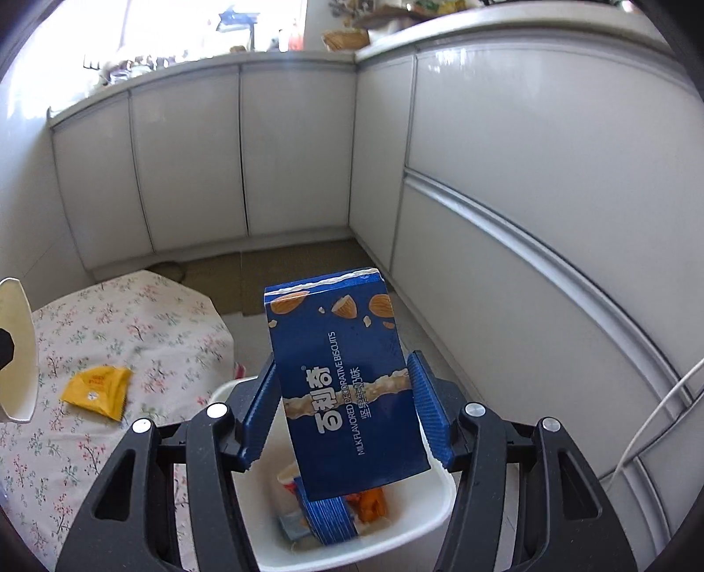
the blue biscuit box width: 0.052 m.
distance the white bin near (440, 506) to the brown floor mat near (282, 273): 0.847 m.
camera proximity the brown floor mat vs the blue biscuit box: The blue biscuit box.
